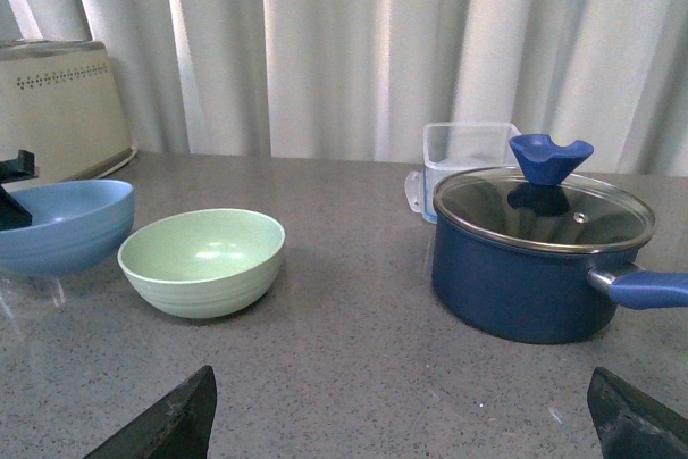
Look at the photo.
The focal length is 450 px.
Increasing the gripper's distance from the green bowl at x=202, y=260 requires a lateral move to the right.
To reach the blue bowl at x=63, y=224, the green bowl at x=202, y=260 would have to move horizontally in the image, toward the left.
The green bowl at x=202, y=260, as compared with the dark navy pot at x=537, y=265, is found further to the left in the image.
